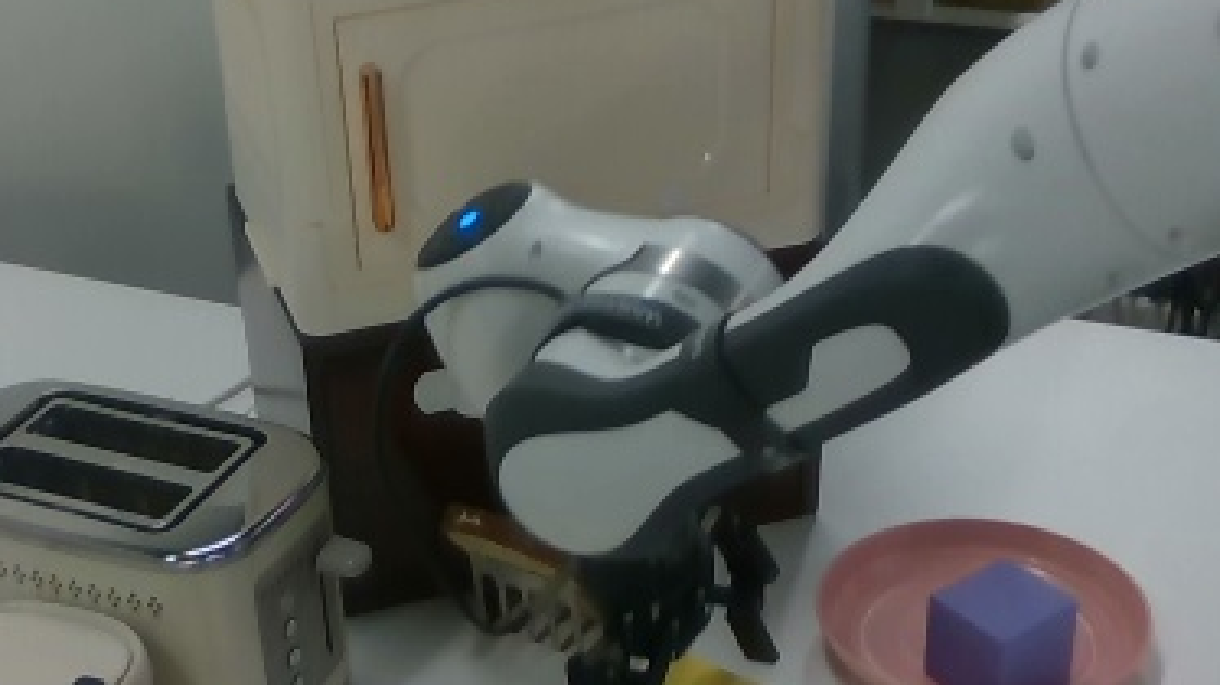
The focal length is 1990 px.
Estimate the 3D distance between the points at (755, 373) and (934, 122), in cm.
11.7
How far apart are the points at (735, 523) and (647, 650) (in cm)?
9.2
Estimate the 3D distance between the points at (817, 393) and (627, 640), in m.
0.307
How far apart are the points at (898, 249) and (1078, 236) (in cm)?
6.3
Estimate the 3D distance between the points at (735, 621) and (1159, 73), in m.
0.515
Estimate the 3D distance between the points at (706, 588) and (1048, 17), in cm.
42.2
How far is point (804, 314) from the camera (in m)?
0.769
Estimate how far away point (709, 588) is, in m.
1.086
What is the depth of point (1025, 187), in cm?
72.3
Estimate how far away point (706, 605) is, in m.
1.086
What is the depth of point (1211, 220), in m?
0.697
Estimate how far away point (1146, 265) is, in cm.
72.9
